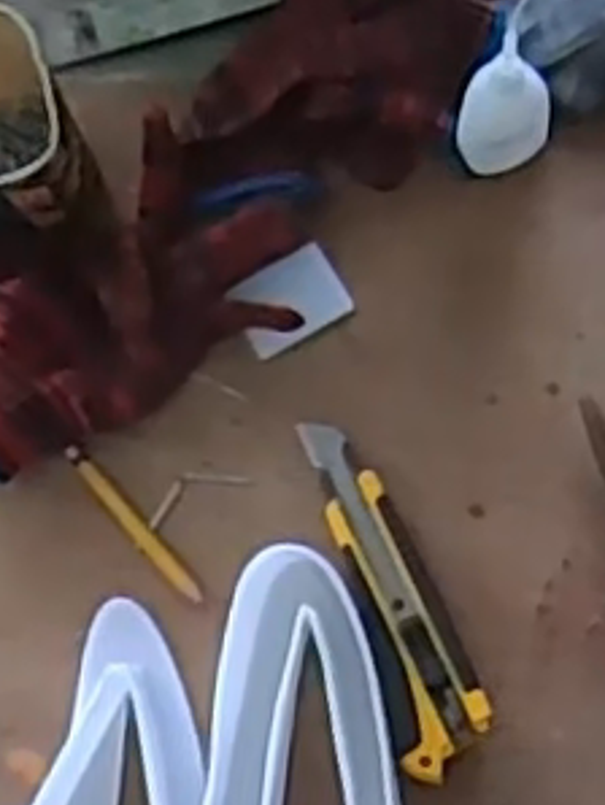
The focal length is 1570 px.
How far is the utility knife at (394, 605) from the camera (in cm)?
69.3
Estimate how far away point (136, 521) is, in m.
0.699
